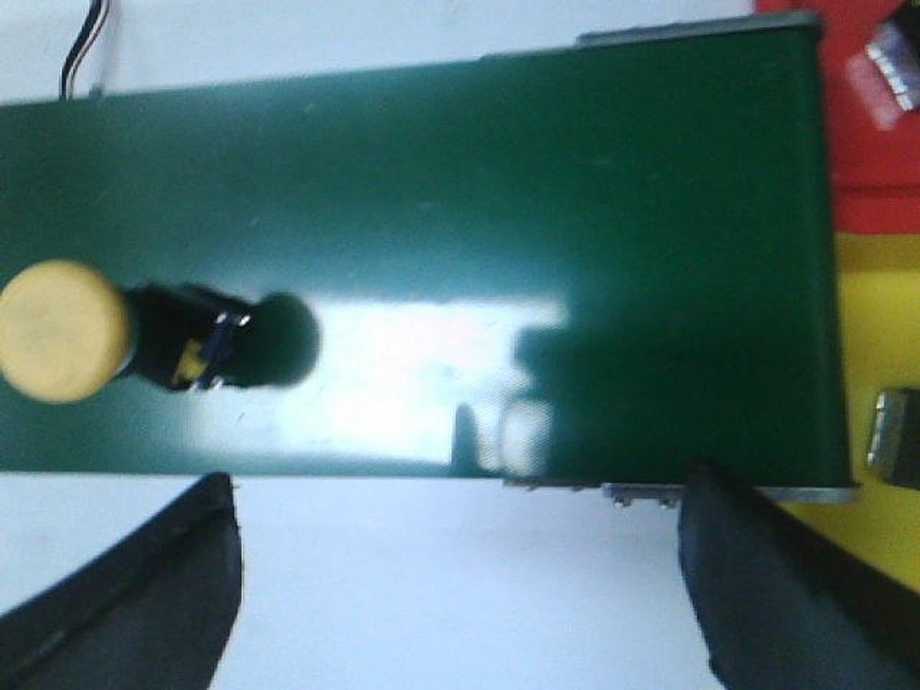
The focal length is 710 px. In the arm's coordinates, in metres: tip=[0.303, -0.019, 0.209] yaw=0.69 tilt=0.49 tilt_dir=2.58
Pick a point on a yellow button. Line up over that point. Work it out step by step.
Yellow button: at (65, 316)
Where the gripper would land: (532, 458)
Offset right in the picture ≈ -0.112 m
Offset up in the picture ≈ 0.043 m
Picture right, in the arm's axes = (cos(yaw), sin(yaw)) = (cos(0.69), sin(0.69)) = (0.771, 0.637)
Picture up, in the arm's axes = (-sin(yaw), cos(yaw)) = (-0.637, 0.771)
Move = offset right × picture right + offset up × picture up = -0.112 × (0.771, 0.637) + 0.043 × (-0.637, 0.771) = (-0.114, -0.038) m
Goal = tip + move = (0.303, -0.019) + (-0.114, -0.038) = (0.189, -0.057) m
Length of the move = √((-0.114)² + (-0.038)²) = 0.120 m
Already lined up (within 0.02 m)? 0.120 ≥ 0.02, so no
